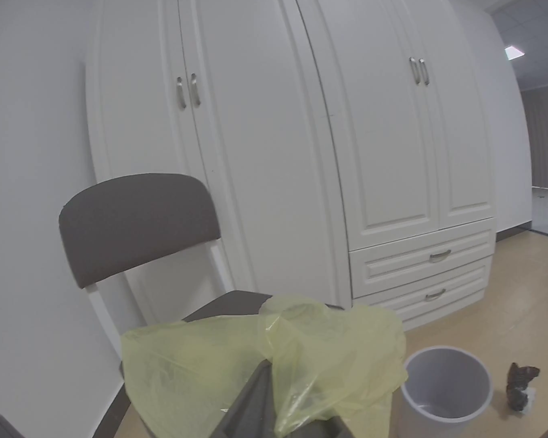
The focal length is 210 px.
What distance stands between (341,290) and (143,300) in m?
0.74

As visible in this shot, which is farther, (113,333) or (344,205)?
(344,205)

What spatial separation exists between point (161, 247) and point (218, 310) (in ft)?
0.68

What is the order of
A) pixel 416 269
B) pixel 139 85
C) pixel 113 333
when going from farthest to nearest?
pixel 416 269 > pixel 139 85 > pixel 113 333

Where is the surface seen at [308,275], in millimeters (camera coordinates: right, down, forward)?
(116, 187, 680)

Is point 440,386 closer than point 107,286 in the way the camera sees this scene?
Yes

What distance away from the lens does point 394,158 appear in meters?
0.64

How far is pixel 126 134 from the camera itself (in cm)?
59.4

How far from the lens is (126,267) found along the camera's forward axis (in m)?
0.40

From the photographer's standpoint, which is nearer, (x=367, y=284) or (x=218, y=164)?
(x=218, y=164)

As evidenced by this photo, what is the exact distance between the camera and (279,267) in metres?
0.67

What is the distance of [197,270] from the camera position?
2.158 feet

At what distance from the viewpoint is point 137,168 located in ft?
2.00

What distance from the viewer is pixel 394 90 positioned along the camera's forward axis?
60.9cm

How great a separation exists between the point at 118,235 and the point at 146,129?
0.39 metres

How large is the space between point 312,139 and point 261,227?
0.31 meters

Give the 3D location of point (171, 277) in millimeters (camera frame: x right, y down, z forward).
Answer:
(-354, 191, 658)

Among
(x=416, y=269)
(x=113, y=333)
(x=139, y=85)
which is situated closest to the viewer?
(x=113, y=333)

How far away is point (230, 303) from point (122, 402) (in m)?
0.74

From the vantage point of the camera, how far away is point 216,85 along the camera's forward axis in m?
0.59

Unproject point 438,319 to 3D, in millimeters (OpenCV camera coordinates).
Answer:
(784, 445, 743)

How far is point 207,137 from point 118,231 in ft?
1.22

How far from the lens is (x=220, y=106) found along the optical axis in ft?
1.97
